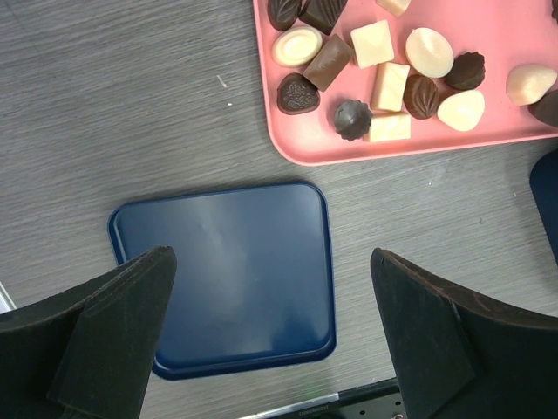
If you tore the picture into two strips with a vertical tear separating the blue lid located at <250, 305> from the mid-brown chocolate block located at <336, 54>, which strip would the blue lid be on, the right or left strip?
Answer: Left
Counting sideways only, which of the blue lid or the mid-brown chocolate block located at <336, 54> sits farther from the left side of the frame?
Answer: The mid-brown chocolate block
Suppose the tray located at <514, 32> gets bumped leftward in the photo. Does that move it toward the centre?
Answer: Yes
